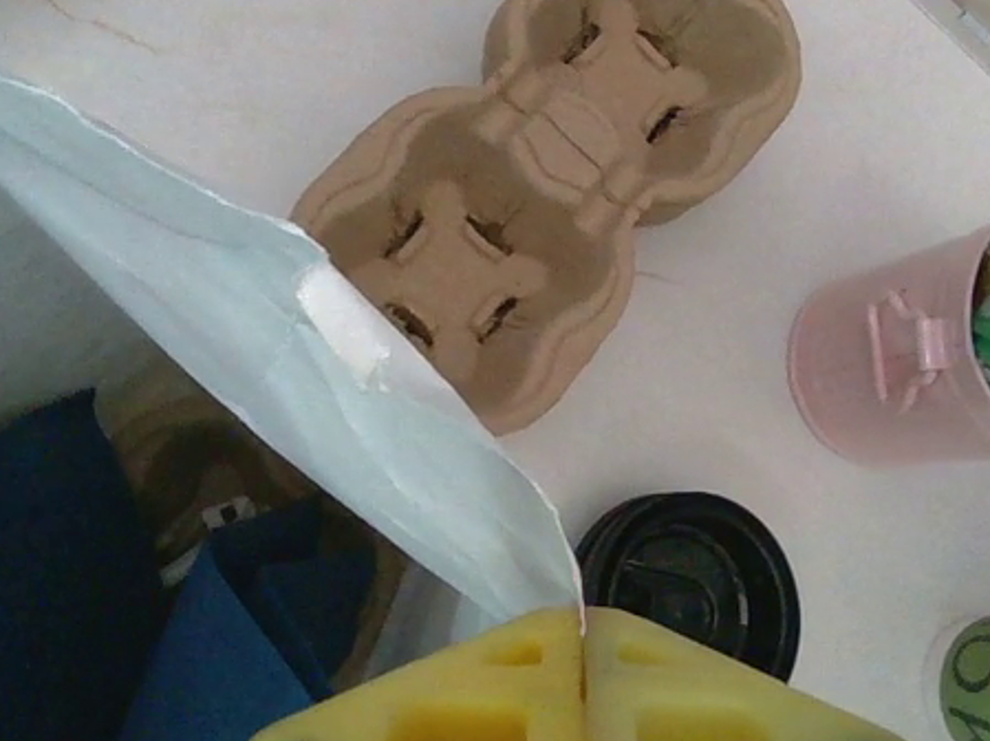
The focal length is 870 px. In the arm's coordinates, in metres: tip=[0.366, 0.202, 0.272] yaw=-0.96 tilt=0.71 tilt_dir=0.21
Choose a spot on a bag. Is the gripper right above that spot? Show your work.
Bag: at (199, 276)
Going straight down, the gripper lands at: (360, 540)
Gap right in the image: about -0.043 m
Gap up in the image: about 0.043 m
Image right, in the arm's axes = (cos(yaw), sin(yaw)) = (cos(-0.96), sin(-0.96)) = (0.574, -0.819)
Image up, in the arm's axes = (-sin(yaw), cos(yaw)) = (0.819, 0.574)
Move = gap right * image right + gap up * image up = -0.043 * (0.574, -0.819) + 0.043 * (0.819, 0.574) = (0.011, 0.060) m
Goal = tip + move = (0.366, 0.202) + (0.011, 0.060) = (0.377, 0.262) m
Length of the move = sqrt(0.011^2 + 0.060^2) = 0.061 m
Lined up (within 0.02 m)? 0.061 >= 0.02, so no
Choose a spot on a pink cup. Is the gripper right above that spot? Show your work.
Pink cup: at (927, 364)
Going straight down, the gripper lands at: (360, 540)
Gap right in the image: about 0.183 m
Gap up in the image: about 0.064 m
Image right, in the arm's axes = (cos(yaw), sin(yaw)) = (cos(-0.96), sin(-0.96)) = (0.574, -0.819)
Image up, in the arm's axes = (-sin(yaw), cos(yaw)) = (0.819, 0.574)
Move = gap right * image right + gap up * image up = 0.183 * (0.574, -0.819) + 0.064 * (0.819, 0.574) = (0.157, -0.113) m
Goal = tip + move = (0.366, 0.202) + (0.157, -0.113) = (0.523, 0.089) m
Length of the move = sqrt(0.157^2 + (-0.113)^2) = 0.193 m
Lined up (within 0.02 m)? 0.193 >= 0.02, so no
